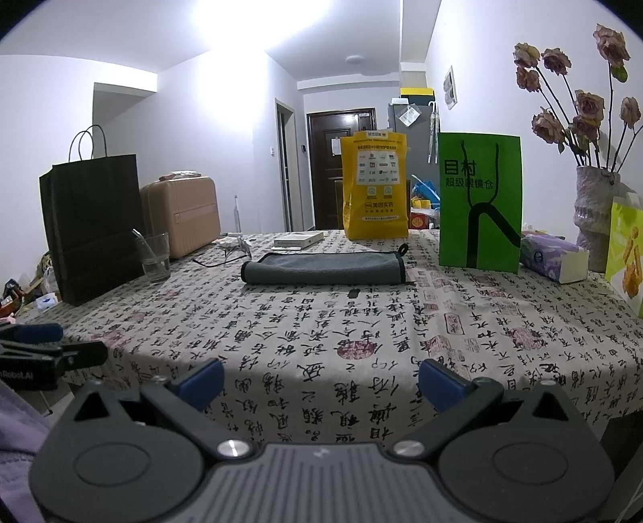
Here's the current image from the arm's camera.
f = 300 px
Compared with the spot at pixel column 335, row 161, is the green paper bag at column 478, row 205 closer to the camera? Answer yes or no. Yes.
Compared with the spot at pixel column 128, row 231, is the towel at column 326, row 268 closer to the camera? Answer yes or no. Yes.
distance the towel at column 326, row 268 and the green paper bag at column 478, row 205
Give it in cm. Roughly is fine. 32cm.
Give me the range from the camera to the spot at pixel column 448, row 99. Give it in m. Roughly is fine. 2.09m.
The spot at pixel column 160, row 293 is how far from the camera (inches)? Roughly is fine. 21in.
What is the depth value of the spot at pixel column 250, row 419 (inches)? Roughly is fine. 12in.
